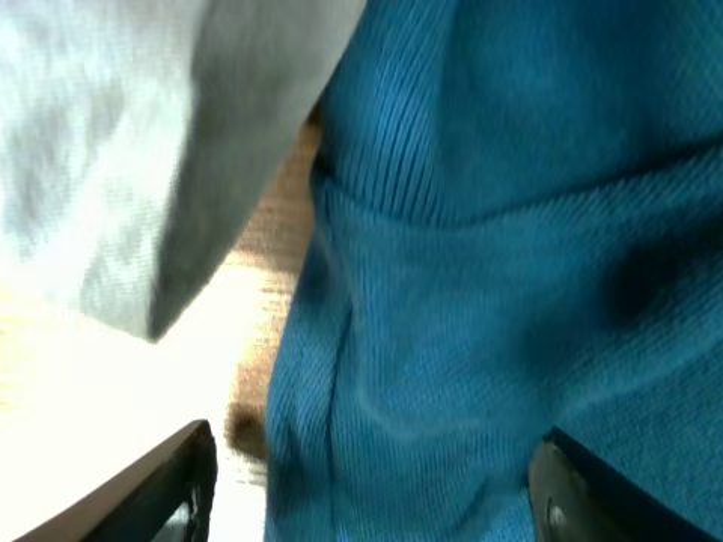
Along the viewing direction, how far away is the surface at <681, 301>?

8.5 centimeters

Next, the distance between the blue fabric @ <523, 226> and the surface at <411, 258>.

2.1 centimeters

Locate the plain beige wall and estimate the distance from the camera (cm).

not in the image

